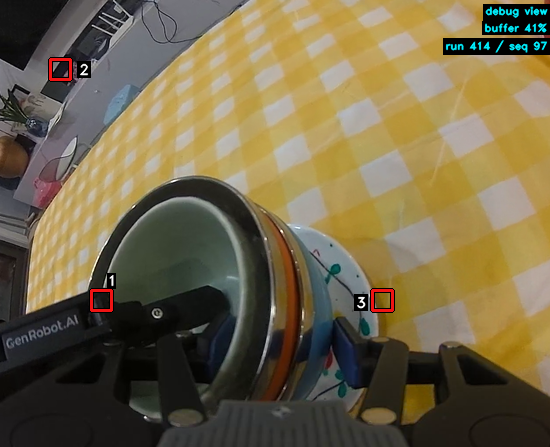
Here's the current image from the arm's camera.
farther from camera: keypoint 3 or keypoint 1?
keypoint 3

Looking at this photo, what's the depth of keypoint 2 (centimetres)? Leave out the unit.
166.0

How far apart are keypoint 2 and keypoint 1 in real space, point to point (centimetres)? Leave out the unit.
230.8

